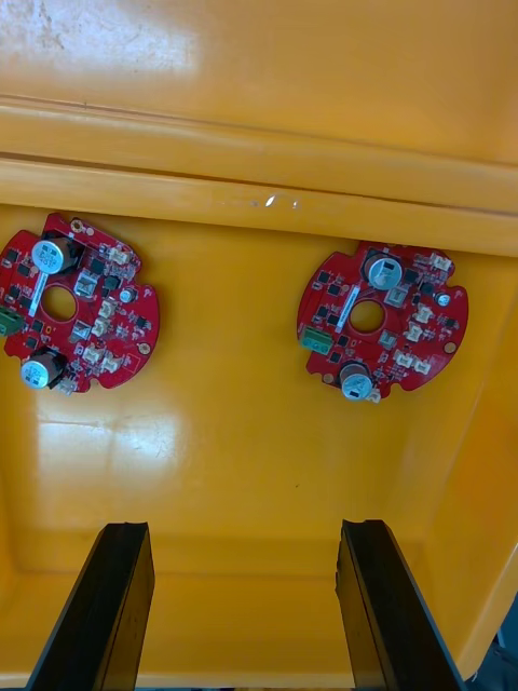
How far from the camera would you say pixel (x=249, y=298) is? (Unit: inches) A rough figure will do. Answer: Depth: 9 in.
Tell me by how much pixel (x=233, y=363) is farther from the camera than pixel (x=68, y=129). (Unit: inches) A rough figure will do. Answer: By about 4 in.
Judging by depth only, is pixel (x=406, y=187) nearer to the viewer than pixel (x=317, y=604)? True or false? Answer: true
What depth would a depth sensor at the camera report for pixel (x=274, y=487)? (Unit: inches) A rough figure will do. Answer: It's about 11 in away.
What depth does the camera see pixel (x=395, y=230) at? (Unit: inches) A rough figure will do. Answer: Approximately 6 in.
